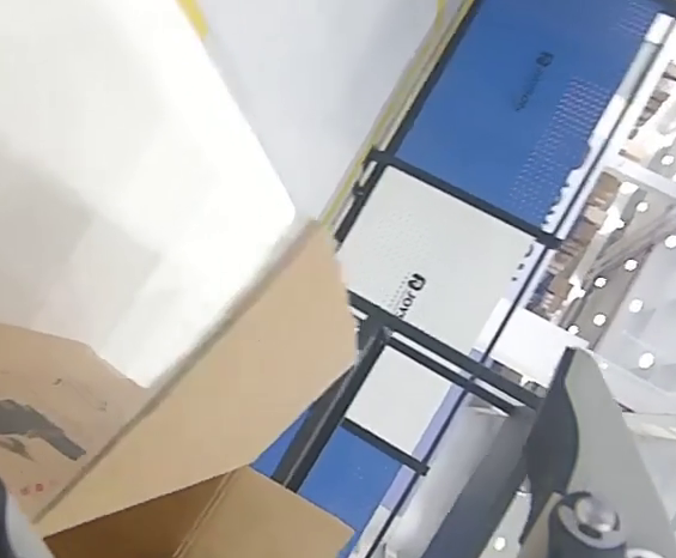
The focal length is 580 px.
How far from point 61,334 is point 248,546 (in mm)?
221

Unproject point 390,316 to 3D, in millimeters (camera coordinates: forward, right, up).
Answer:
(1019, 91, -67)

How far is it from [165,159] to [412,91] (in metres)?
3.207

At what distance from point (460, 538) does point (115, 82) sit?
96.0 centimetres

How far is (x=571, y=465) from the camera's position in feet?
0.323

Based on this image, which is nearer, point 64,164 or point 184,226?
point 64,164

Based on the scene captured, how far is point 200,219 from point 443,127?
3031mm

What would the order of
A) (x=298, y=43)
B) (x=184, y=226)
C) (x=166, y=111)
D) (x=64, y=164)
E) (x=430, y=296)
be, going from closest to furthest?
1. (x=64, y=164)
2. (x=166, y=111)
3. (x=184, y=226)
4. (x=298, y=43)
5. (x=430, y=296)

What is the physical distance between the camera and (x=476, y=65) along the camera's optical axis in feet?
11.034

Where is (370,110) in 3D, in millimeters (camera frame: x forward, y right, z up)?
(2989, 158, 841)

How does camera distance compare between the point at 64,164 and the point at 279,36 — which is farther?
the point at 279,36

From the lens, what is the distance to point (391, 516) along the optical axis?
10.042 feet

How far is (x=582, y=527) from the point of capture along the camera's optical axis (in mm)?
81

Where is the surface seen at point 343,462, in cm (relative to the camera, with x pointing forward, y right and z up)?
(306.3, 3.5, -99.6)

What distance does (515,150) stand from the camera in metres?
3.277

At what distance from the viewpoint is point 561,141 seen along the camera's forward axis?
3252mm

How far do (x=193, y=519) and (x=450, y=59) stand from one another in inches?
132.57

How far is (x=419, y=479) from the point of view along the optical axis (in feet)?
10.109

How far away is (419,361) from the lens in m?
1.335

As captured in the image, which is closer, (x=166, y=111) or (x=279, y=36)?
(x=166, y=111)

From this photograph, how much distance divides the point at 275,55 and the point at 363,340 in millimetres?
1166

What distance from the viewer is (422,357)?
1335 mm

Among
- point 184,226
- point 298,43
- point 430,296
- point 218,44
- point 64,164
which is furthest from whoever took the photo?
point 430,296
